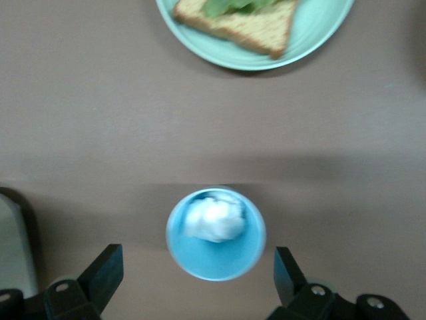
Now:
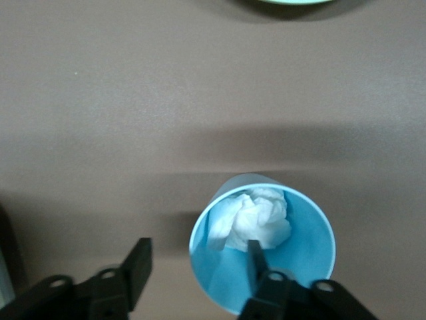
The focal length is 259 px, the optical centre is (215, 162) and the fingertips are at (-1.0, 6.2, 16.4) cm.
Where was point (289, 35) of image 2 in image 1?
[248, 87]
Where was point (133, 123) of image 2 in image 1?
[134, 145]
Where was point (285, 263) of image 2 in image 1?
[238, 250]
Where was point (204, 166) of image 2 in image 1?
[185, 179]
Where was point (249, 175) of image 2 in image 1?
[218, 186]
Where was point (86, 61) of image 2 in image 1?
[103, 100]
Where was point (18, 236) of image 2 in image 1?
[41, 228]
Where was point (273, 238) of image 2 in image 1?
[231, 231]
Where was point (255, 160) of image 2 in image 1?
[224, 176]
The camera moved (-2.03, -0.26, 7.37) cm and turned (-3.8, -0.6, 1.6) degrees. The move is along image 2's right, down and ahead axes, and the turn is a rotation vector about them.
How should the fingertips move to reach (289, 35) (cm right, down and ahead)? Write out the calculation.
Same point in image 1: (248, 87)
Lens distortion: small
With the camera's turn undone = (248, 87) rotated by (3.8, 0.6, -1.6) degrees = (249, 67)
Shift in x = 249 - 289 = -40 px
Pixels from centre = 249 - 215 = 34 px
Depth = (focal length * move right - pixels from centre * move ahead) / shift = (259 * (-2.03) - 34 * 7.37) / (-40) = (-525.77 - 250.58) / (-40) = -776.35 / (-40) = 19.4 cm
Right of the camera ~ 5.6 cm
Down from the camera ~ -9.7 cm
From the fingertips = (right, down, depth) - fingertips = (5.6, -9.7, 19.4) - (-1.0, 6.2, 16.4) = (6.6, -15.9, 3.0) cm
Between the fingers? no
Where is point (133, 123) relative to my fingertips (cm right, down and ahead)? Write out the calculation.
Same point in image 1: (134, 145)
Lens distortion: small
With the camera's turn undone = (134, 145) rotated by (3.8, 0.6, -1.6) degrees = (136, 130)
Shift in y = 130 - 123 = 7 px, too small to triangulate
Depth ~ 20.7 cm
Right of the camera = (x - centre x) * depth / focal length = (133 - 215) * 20.7 / 259 = -6.6 cm
Down from the camera = (y - centre y) * depth / focal length = (123 - 162) * 20.7 / 259 = -3.1 cm
From the fingertips = (right, down, depth) - fingertips = (-6.6, -3.1, 20.7) - (-1.0, 6.2, 16.4) = (-5.6, -9.3, 4.3) cm
Between the fingers? no
